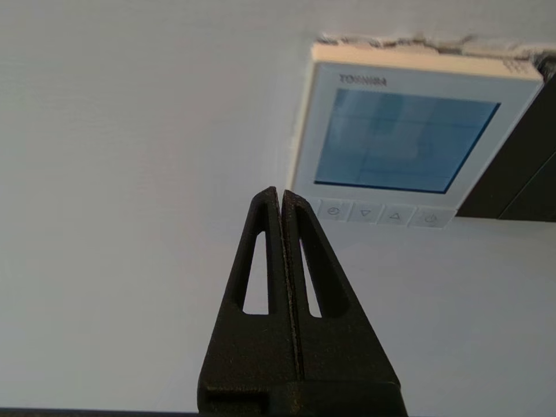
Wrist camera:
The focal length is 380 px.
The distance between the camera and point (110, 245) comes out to 213 mm.
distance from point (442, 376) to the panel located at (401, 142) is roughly 302 mm
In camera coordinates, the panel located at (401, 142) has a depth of 165 mm.
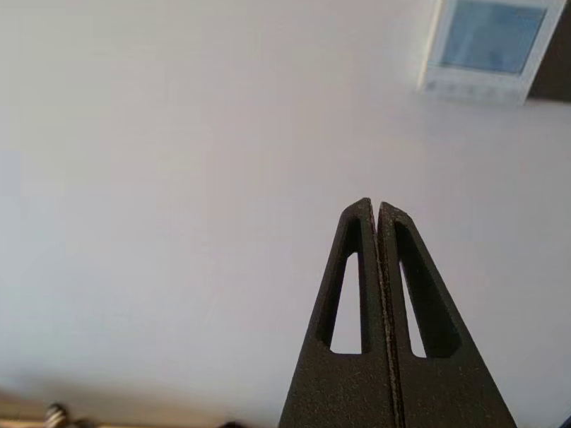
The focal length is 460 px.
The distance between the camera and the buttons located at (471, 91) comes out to 356 mm.
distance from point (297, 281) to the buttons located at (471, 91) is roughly 287 mm
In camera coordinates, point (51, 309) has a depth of 606 mm.
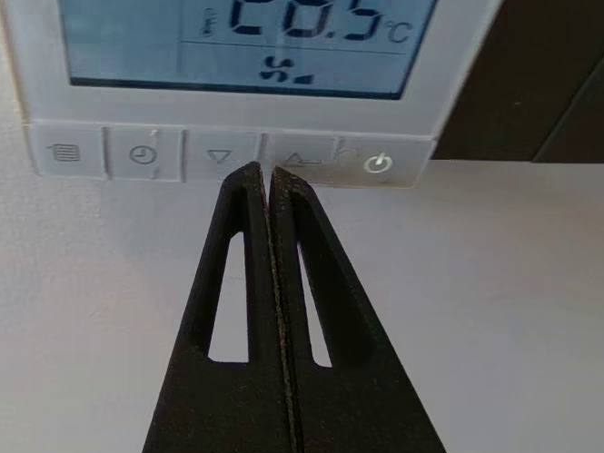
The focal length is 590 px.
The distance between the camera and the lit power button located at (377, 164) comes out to 122 mm.
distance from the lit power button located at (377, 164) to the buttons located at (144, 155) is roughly 47 mm
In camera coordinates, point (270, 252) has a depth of 106 mm.
